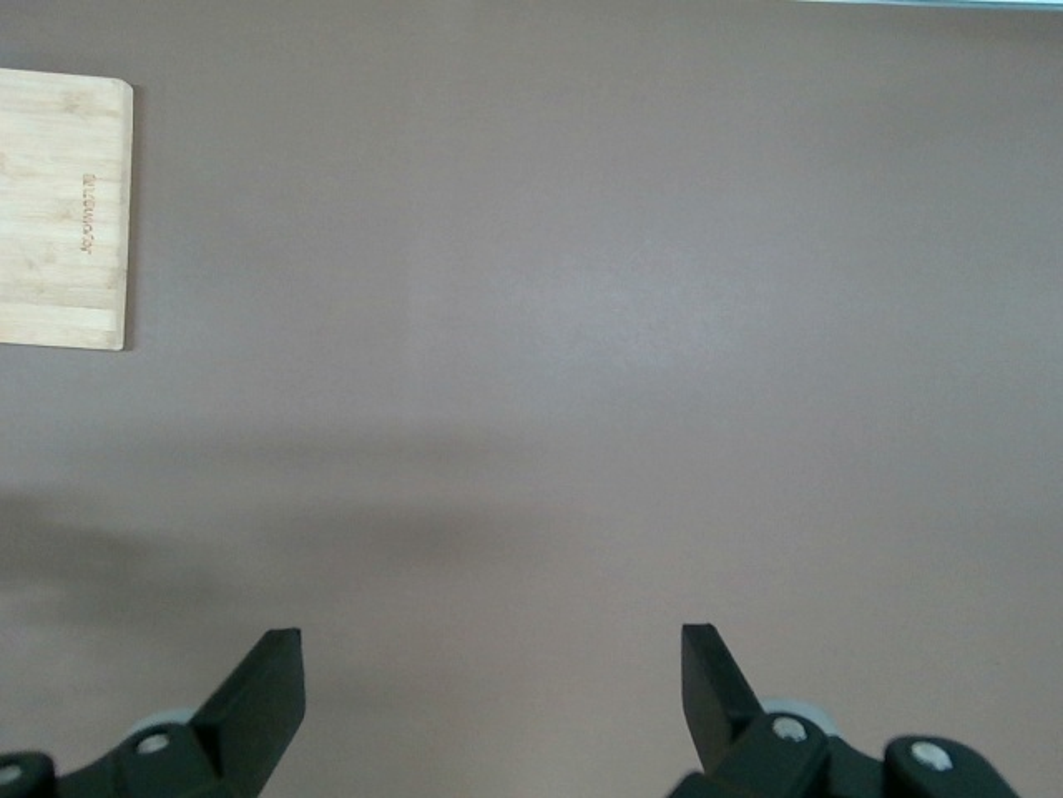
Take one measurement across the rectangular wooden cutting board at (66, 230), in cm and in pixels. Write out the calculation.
Real size ≈ 24.0 cm
Opposite edges: (66, 75), (66, 346)
Size in pixels = 346 - 75 = 271 px
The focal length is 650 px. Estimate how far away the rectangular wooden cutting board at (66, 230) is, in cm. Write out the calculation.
Depth = focal length * real size / size in pixels = 650 * 24.0 / 271 = 57.6 cm
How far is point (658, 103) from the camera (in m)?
0.588
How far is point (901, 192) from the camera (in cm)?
59.5
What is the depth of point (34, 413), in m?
0.592
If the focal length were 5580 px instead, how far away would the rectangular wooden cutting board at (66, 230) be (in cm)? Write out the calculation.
Depth = focal length * real size / size in pixels = 5580 * 24.0 / 271 = 494.2 cm
